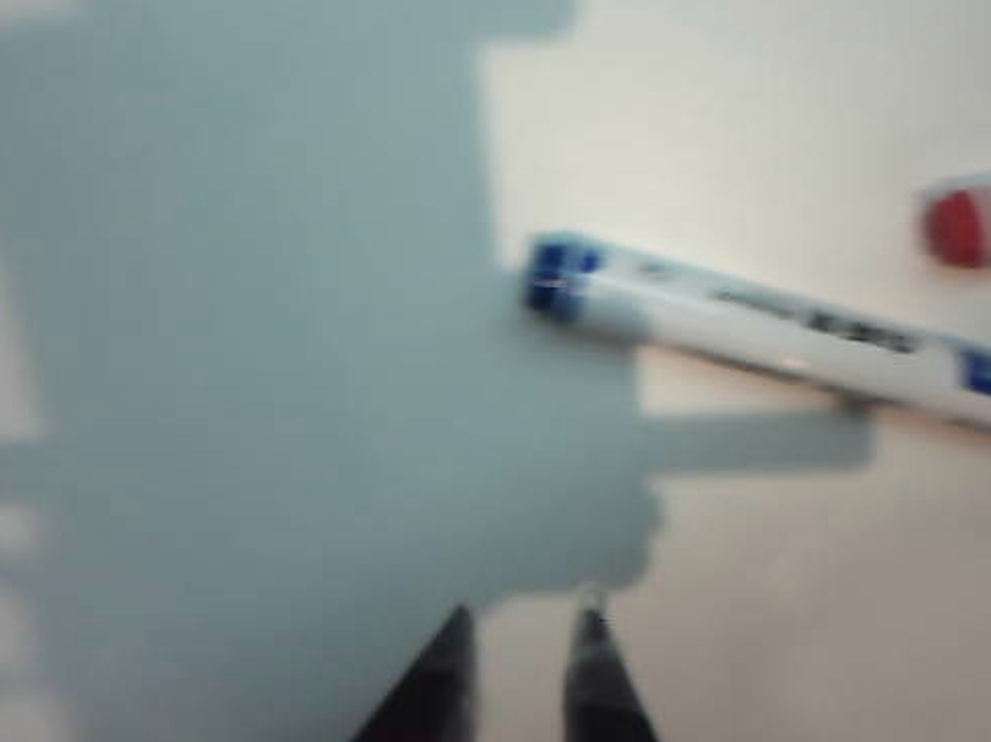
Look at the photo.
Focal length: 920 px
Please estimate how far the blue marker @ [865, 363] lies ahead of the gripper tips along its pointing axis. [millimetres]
74 millimetres
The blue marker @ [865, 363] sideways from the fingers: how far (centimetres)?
5.3 centimetres to the right
